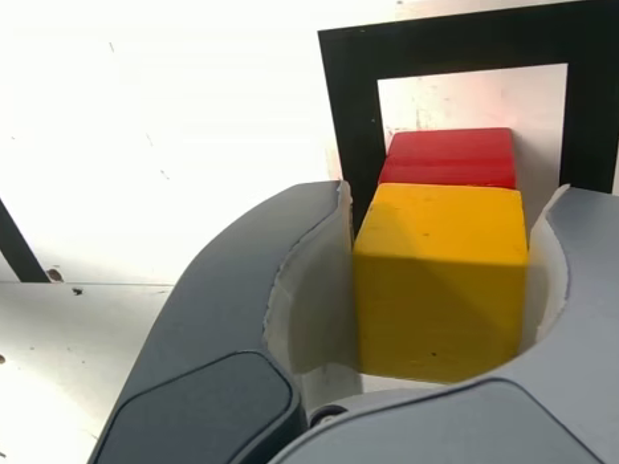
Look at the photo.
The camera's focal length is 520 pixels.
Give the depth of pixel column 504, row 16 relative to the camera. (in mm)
It's 154 mm away.
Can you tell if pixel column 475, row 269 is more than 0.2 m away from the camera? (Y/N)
N
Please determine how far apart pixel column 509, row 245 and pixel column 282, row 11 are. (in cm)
About 11.1 cm, straight-line.
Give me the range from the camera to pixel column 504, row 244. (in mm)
Pixel column 504, row 244 sits about 109 mm away.
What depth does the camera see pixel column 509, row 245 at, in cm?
Approximately 10.9 cm.
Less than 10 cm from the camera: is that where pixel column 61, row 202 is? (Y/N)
N
